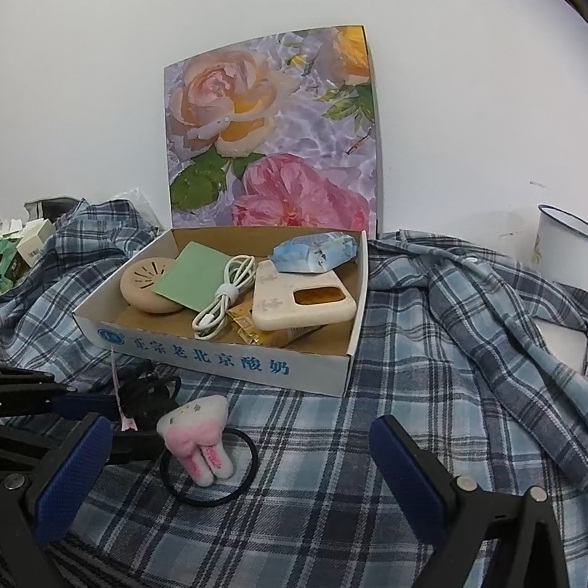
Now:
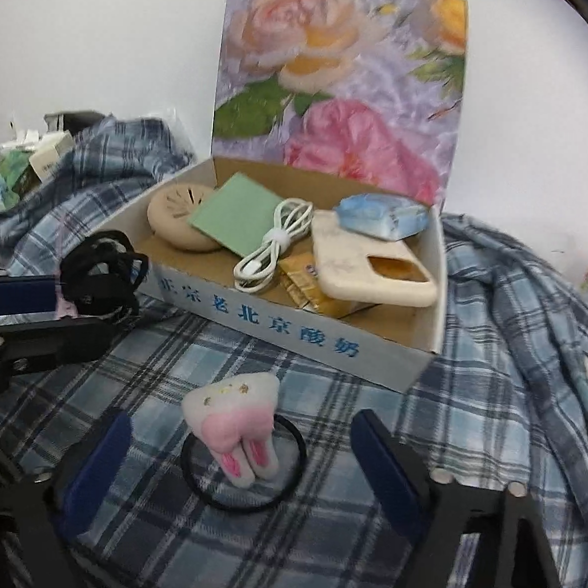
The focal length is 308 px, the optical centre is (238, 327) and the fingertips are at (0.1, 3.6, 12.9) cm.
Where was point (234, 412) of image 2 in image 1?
[190, 426]
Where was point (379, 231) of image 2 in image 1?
[307, 267]
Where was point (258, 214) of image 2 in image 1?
[211, 274]
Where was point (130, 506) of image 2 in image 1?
[123, 512]
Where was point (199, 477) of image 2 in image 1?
[174, 484]
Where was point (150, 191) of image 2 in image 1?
[121, 268]
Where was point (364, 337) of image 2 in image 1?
[290, 356]
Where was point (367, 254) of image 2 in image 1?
[295, 289]
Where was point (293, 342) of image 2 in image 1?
[240, 372]
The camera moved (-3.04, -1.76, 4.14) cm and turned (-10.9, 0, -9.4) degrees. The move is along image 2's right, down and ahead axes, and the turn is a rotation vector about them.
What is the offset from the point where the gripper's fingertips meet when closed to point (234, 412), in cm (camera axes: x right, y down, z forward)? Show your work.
Match in image 1: (190, 426)
Lens distortion: small
With the camera's turn undone = (190, 426) rotated by (10.9, 0, 9.4) degrees = (182, 356)
Parallax in y = 356 - 412 = -56 px
Pixels from centre = 356 - 327 = 29 px
Depth = (focal length · move down - pixels from centre · move ahead) / parallax = (308 · (-1.76) - 29 · 4.14) / (-56) = (-542.08 - 120.06) / (-56) = -662.14 / (-56) = 11.8 cm
Right of the camera = (x - centre x) · depth / focal length = (234 - 238) · 11.8 / 308 = -0.2 cm
Down from the camera = (y - centre y) · depth / focal length = (412 - 327) · 11.8 / 308 = 3.3 cm
Offset = (right, down, depth) - fingertips = (-0.2, 3.3, 11.8) - (0.1, 3.6, 12.9) = (-0.3, -0.3, -1.1) cm
Between the fingers? yes
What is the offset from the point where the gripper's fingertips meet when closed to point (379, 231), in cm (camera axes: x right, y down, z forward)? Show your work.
Match in image 1: (307, 267)
Lens distortion: too large to triangulate
Estimated depth ≈ 19.3 cm
Right of the camera ≈ 9.9 cm
Down from the camera ≈ -6.8 cm
Offset = (right, down, depth) - fingertips = (9.9, -6.8, 19.3) - (0.1, 3.6, 12.9) = (9.8, -10.4, 6.4) cm
Between the fingers? no
